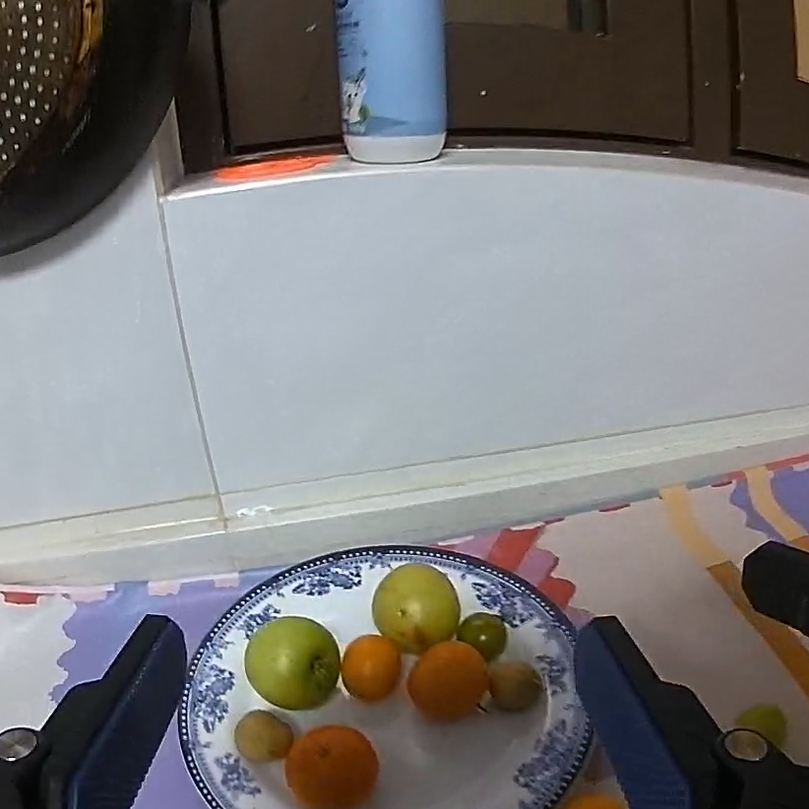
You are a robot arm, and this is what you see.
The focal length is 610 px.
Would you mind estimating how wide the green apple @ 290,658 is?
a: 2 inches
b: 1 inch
a
